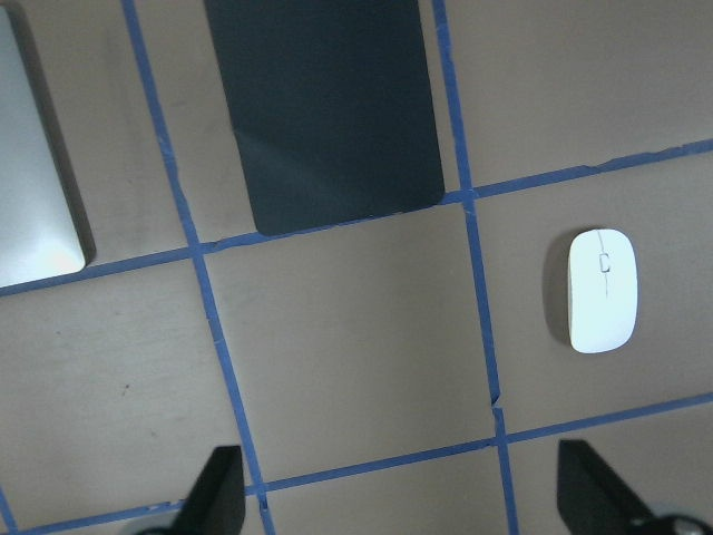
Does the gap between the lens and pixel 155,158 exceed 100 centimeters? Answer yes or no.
no
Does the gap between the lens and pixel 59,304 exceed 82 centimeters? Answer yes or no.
no
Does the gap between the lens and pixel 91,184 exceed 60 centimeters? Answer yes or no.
no
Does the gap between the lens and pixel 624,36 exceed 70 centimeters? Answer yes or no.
no
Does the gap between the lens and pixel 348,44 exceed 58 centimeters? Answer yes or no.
no
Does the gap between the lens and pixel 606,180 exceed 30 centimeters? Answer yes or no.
yes
